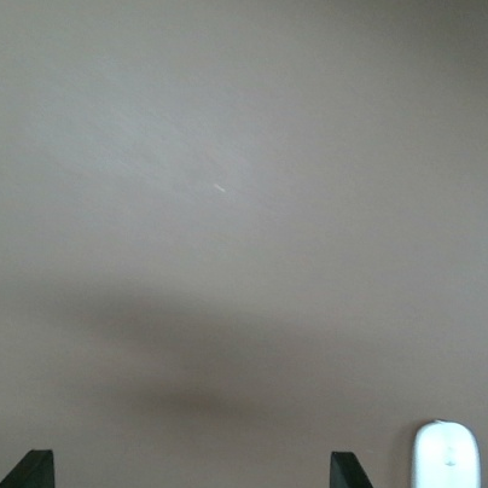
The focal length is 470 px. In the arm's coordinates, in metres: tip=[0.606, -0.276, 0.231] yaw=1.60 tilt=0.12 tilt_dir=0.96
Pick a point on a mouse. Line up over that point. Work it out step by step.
Mouse: pixel (447, 475)
Spot straight below the gripper: (183, 315)
Error right in the image ≈ 0.233 m
Error up in the image ≈ -0.152 m
Image right, in the arm's axes = (cos(yaw), sin(yaw)) = (cos(1.60), sin(1.60)) = (-0.029, 1.000)
Image up, in the arm's axes = (-sin(yaw), cos(yaw)) = (-1.000, -0.029)
Move = error right × image right + error up × image up = 0.233 × (-0.029, 1.000) + (-0.152) × (-1.000, -0.029) = (0.145, 0.237) m
New position = tip + move = (0.606, -0.276) + (0.145, 0.237) = (0.751, -0.039) m
Length of the move = √(0.145² + 0.237²) = 0.278 m
Lined up before moving (within 0.02 m)? 0.278 ≥ 0.02, so no
